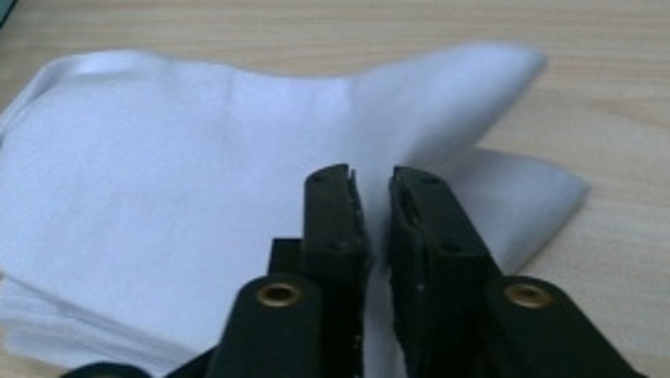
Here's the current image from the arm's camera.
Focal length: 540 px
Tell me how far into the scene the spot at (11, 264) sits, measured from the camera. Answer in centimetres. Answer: approximately 14.6 centimetres
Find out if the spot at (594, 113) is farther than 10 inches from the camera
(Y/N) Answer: N
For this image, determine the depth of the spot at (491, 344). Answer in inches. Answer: approximately 2.6 inches
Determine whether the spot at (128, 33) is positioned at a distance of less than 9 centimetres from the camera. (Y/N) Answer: N
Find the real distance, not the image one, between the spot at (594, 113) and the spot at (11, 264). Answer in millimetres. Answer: approximately 170 millimetres
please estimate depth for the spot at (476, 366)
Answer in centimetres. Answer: approximately 7.4 centimetres
